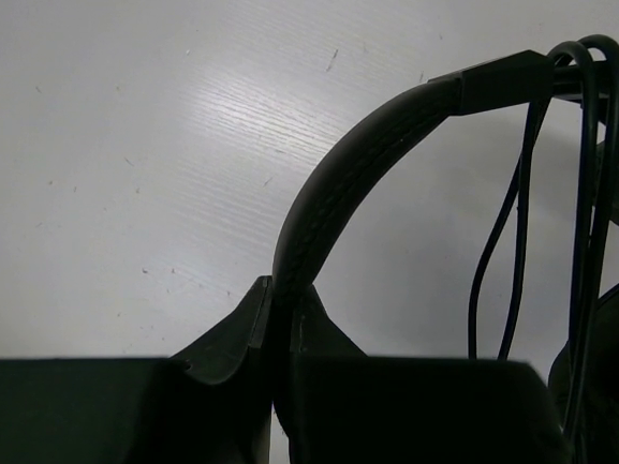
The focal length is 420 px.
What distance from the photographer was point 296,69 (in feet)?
1.02

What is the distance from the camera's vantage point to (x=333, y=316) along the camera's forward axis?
0.34m

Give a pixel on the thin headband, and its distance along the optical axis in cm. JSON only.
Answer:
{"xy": [330, 194], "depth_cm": 10.8}

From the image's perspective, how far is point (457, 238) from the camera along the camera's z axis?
31.8cm

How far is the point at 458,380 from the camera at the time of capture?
32 mm

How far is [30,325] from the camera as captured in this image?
38.0 cm

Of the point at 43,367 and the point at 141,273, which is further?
the point at 141,273

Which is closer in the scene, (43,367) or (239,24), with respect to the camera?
(43,367)

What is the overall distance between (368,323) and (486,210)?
125 mm

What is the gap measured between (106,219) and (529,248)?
1.106ft

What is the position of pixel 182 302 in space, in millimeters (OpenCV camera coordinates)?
(-108, 60, 356)

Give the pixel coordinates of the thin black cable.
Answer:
(518, 248)

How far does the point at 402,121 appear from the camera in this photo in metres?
0.10

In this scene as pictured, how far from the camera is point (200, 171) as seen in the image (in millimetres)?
335

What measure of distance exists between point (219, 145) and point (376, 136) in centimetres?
24.4

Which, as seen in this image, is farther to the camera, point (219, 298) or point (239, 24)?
point (219, 298)

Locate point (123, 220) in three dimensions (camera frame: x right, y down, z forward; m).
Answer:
(-0.156, -0.010, 0.350)

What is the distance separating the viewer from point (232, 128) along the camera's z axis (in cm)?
32.6

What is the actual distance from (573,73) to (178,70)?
286mm
